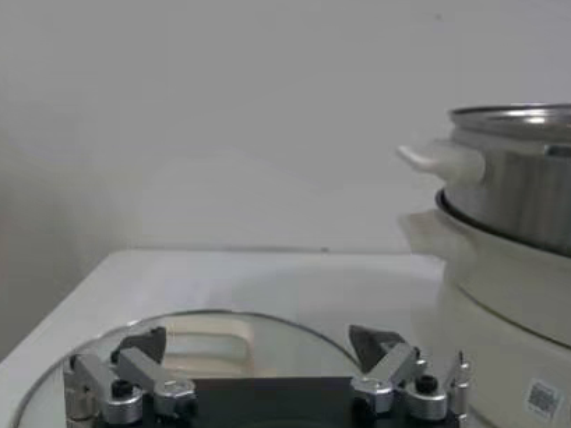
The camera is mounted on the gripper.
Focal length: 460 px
the surface at <76, 82> distance from lens:
620 mm.
the surface at <434, 321> distance from viewpoint:
504 mm.
the surface at <217, 77> z distance from camera:
625 mm.
camera depth of the surface at <20, 57>:
608 mm.
closest to lens, the surface at <157, 322> or the surface at <349, 2>:
The surface at <157, 322>.
